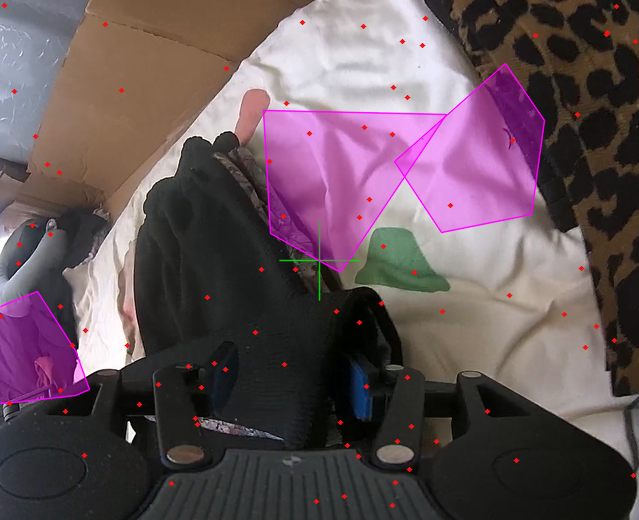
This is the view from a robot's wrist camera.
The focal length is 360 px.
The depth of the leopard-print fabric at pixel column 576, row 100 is 9 centimetres.
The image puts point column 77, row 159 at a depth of 56 centimetres.
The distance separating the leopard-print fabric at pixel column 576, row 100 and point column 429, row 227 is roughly 10 centimetres.
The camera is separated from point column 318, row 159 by 23 centimetres.
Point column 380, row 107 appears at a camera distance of 21 centimetres.
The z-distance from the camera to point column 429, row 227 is 18 centimetres.
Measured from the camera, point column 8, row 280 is 57 centimetres away.
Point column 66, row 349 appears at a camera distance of 56 centimetres.
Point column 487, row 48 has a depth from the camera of 11 centimetres.
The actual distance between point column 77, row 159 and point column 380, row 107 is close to 62 centimetres.
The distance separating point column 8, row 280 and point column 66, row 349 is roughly 24 centimetres.
